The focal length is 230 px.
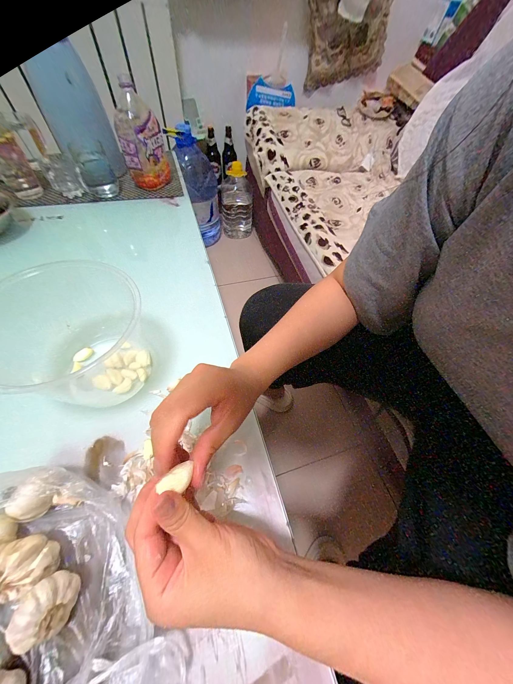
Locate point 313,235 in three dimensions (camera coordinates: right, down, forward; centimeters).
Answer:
(17.4, -32.7, 71.4)

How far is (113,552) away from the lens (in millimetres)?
236

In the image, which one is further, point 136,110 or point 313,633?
point 136,110

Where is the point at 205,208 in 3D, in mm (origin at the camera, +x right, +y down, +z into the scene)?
(-234, -613, 1066)

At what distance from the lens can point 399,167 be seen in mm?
960

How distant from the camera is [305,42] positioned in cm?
97.1

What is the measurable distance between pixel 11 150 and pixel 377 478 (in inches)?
47.06

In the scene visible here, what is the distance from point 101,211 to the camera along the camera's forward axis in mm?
588

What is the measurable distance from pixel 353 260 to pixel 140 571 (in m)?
0.36

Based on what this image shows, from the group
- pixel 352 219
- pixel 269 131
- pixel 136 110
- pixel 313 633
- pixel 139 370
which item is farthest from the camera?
pixel 269 131

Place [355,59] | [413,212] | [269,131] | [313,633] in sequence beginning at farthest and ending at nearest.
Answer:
1. [355,59]
2. [269,131]
3. [413,212]
4. [313,633]

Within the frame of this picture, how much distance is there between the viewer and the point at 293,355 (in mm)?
296

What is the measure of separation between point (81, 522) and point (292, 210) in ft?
2.95

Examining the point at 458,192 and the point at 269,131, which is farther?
the point at 269,131

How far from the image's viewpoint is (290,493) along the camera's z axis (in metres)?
0.67

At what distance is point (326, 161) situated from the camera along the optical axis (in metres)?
0.94

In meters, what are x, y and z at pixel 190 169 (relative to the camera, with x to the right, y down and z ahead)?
(-0.284, -0.740, 0.999)

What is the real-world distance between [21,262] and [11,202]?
131 millimetres

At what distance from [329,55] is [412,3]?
359mm

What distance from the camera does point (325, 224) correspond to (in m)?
0.74

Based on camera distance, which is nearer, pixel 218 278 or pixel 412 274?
pixel 412 274

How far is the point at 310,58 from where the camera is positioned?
3.355ft

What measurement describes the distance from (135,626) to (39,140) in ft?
3.26
